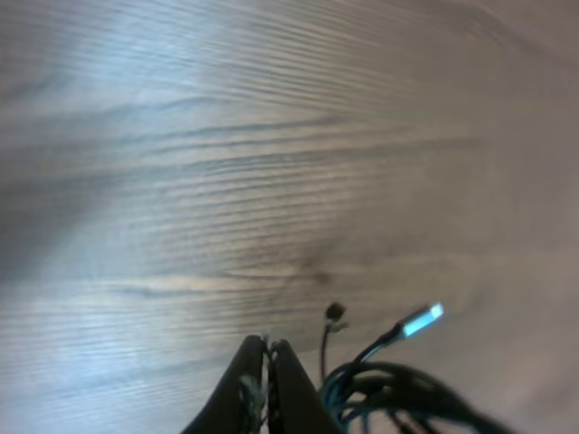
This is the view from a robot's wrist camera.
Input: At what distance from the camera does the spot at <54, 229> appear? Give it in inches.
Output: 8.6
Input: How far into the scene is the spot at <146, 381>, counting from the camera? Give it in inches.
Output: 11.0
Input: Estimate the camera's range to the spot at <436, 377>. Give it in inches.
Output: 18.5
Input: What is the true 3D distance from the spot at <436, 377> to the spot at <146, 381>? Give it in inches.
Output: 13.5
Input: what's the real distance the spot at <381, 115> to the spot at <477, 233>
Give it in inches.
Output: 7.6
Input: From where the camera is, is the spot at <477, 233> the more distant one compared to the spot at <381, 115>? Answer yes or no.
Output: yes
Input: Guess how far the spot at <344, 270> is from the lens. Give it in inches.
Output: 13.5
